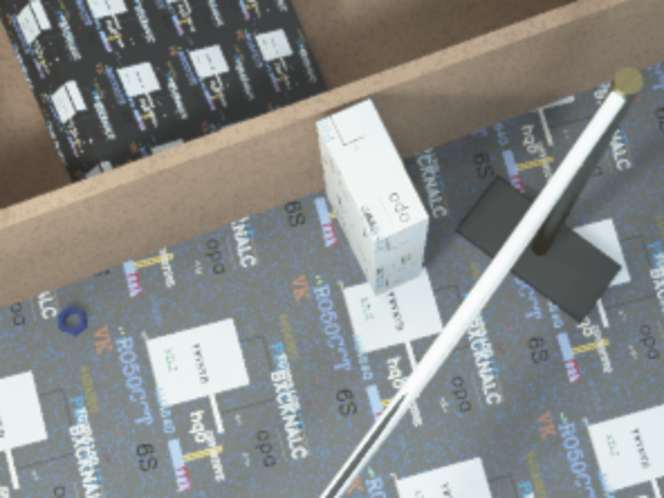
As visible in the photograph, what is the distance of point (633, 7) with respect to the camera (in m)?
0.865

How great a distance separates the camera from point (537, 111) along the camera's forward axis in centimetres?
101.0

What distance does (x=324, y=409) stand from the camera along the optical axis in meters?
0.960

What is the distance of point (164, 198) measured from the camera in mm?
883
